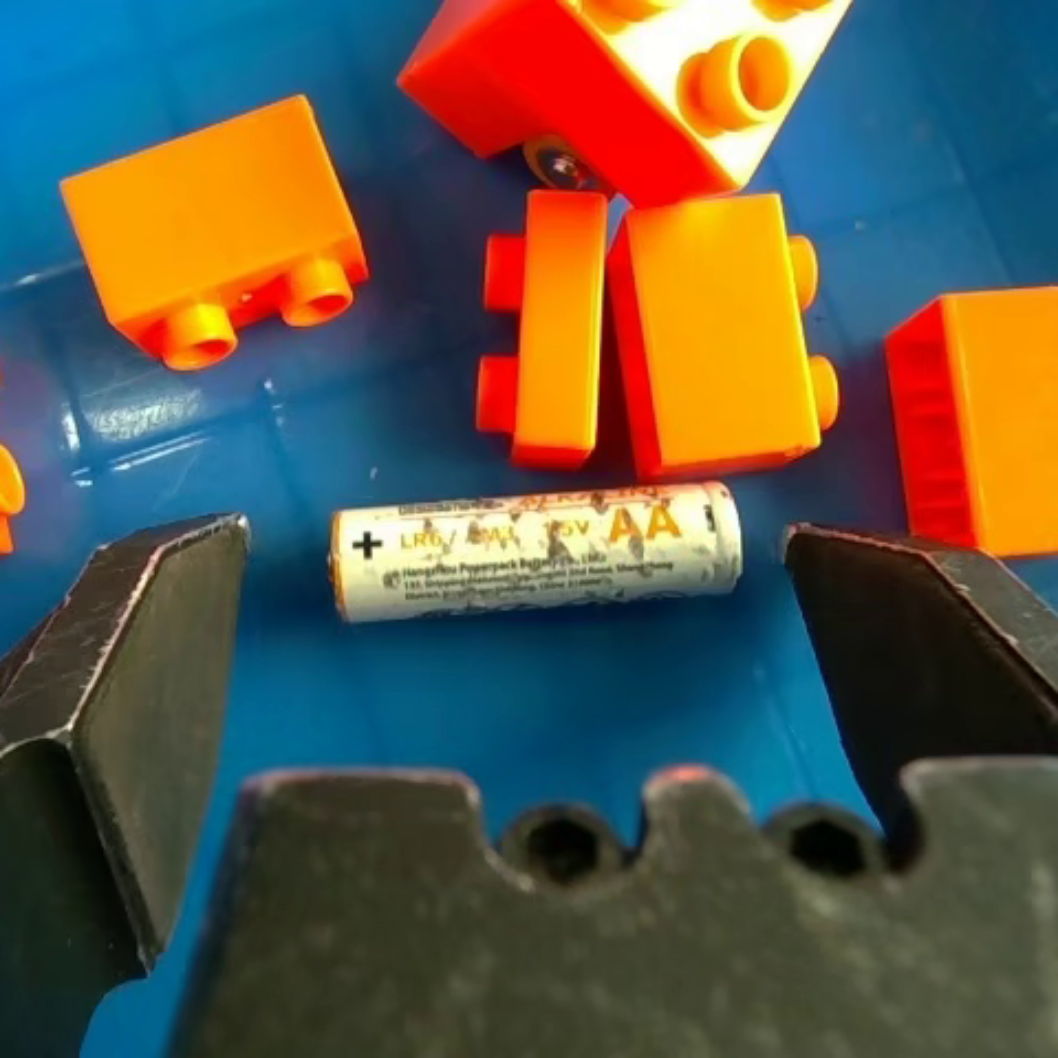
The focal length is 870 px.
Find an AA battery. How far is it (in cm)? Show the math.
Location: (538, 552)
Edge pixels: (331, 567), (740, 536)
Span in pixels = √((740 - 331)² + (567 - 536)²) = 410 px
True span ≈ 4.8 cm
Depth = focal length × true span / span in pixels = 870 × 4.8 / 410 = 10.2 cm
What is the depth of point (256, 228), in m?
0.102
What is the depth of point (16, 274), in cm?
11.8
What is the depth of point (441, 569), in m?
0.101
